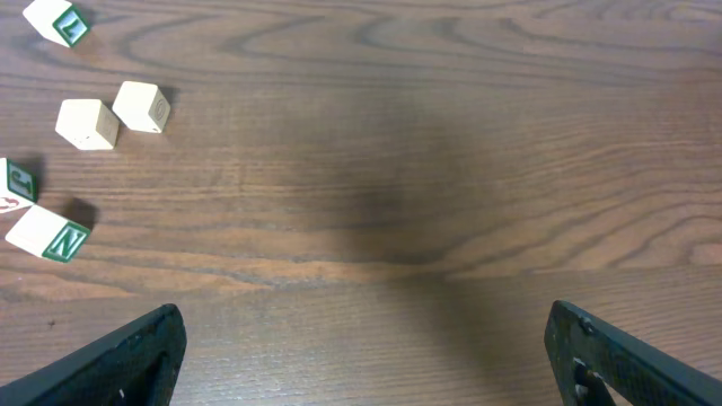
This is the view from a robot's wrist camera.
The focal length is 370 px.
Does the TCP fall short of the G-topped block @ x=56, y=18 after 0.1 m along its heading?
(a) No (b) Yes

b

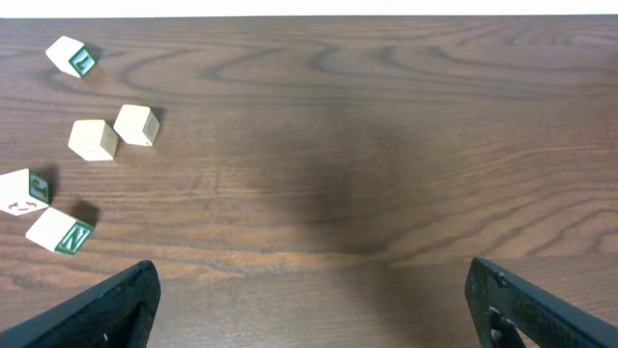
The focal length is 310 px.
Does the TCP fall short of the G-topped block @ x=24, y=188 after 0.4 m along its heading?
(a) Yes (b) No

b

